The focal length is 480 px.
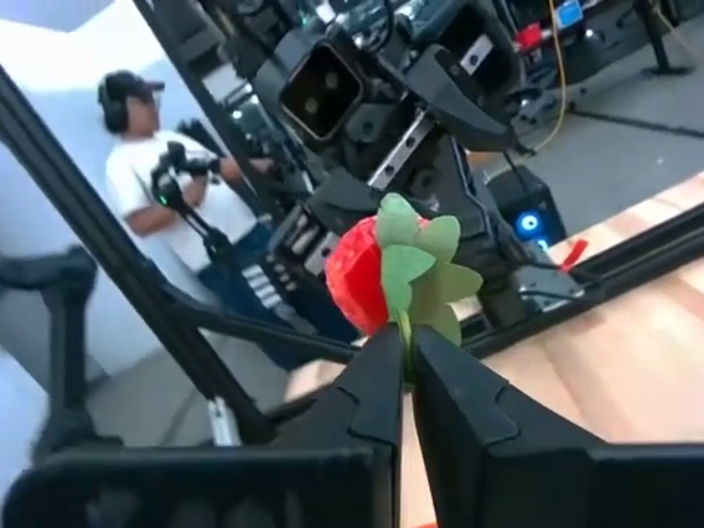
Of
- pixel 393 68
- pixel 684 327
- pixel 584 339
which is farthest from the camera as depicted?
pixel 584 339

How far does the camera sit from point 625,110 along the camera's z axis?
367.4cm

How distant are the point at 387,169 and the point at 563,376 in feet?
1.081

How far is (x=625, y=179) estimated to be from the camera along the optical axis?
2.817 meters

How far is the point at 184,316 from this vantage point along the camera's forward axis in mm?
576

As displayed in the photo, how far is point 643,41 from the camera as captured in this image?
4.123m

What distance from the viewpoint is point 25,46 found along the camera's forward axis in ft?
10.129

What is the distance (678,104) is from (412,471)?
150.53 inches

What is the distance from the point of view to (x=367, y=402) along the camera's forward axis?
68 mm

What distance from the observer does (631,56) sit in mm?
4167

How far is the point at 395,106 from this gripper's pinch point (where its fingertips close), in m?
0.187

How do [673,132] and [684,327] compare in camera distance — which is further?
[673,132]

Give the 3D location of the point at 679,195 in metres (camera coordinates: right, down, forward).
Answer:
(0.450, -0.094, 0.631)

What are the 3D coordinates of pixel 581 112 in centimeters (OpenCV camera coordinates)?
(205.7, -136.0, 417.2)

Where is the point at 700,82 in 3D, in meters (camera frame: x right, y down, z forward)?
(2.569, -1.336, 3.376)

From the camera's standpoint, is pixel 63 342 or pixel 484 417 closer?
pixel 484 417

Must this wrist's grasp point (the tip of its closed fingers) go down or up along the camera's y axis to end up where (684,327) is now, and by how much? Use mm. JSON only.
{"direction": "down", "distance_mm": 44}

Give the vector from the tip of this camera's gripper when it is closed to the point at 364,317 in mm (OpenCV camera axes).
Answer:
(-12, -4, 20)

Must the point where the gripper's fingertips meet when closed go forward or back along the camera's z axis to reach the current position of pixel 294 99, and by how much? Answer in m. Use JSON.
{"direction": "forward", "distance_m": 0.130}

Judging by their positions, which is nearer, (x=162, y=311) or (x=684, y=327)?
(x=684, y=327)

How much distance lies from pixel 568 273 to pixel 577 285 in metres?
0.022

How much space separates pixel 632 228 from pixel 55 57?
142.90 inches

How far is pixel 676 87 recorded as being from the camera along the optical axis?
3533 mm

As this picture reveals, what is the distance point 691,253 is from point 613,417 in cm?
24.3

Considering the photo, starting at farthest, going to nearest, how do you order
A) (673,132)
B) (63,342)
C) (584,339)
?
(673,132), (63,342), (584,339)

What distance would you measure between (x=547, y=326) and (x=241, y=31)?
1.540ft

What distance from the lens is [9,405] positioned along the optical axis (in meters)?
3.586
